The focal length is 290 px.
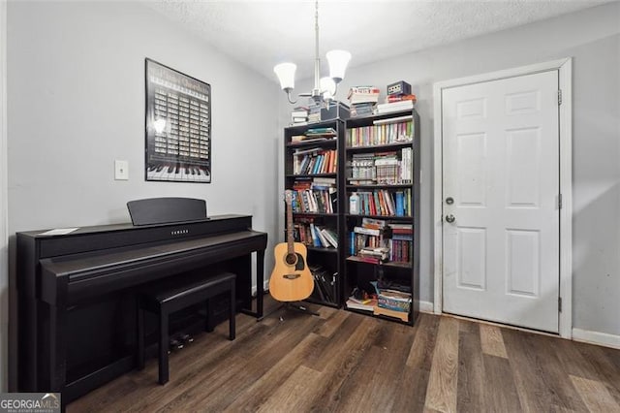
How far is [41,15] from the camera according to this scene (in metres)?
1.53

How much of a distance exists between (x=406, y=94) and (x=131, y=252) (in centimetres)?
240

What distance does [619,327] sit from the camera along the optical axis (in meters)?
2.00

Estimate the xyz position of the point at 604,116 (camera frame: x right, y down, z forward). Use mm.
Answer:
(2075, -632, 2014)

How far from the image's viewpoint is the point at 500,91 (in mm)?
2322

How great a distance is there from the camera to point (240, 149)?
285cm

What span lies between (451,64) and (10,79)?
3.02 m

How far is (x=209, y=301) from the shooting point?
223cm

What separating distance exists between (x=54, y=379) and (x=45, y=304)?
0.34m

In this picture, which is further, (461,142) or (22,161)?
(461,142)

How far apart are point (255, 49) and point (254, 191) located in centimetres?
134

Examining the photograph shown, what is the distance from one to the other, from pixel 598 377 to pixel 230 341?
7.59ft

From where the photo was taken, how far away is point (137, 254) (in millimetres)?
1577

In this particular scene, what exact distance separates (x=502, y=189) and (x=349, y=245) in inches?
53.9

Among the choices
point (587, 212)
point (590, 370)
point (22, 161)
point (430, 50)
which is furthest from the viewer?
point (430, 50)

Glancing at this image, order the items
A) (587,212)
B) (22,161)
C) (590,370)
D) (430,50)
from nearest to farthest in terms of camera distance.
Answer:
(22,161)
(590,370)
(587,212)
(430,50)

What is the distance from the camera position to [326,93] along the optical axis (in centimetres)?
175

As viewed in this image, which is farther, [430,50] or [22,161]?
[430,50]

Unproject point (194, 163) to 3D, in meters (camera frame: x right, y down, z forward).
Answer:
(-0.96, -0.36, 2.37)

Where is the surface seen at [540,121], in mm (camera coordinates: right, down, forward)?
(1772, -653, 2197)

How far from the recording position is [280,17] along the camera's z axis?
2.12 m

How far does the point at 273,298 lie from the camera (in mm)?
2662

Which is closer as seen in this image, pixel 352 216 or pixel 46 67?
pixel 46 67
